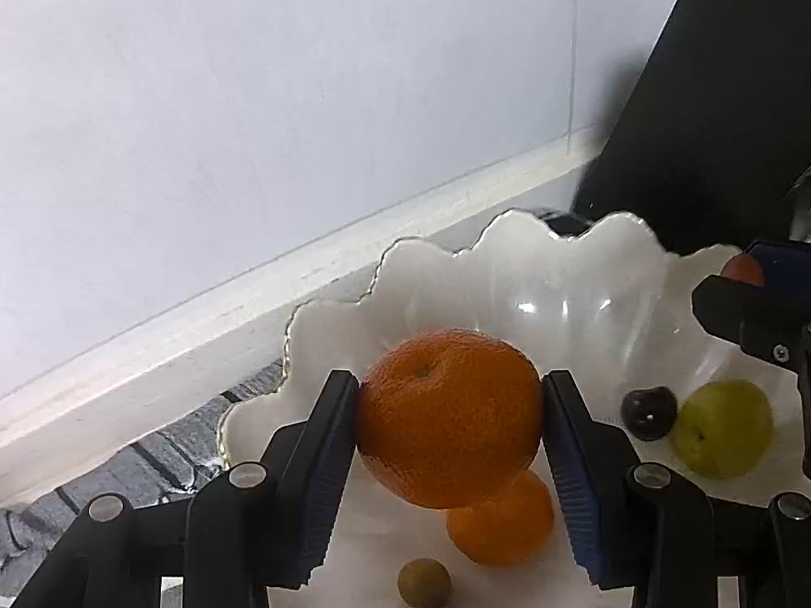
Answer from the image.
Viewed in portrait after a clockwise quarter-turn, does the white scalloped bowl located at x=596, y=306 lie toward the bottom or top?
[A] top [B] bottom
[B] bottom

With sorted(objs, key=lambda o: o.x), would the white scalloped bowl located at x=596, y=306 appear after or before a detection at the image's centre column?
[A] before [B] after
[B] after

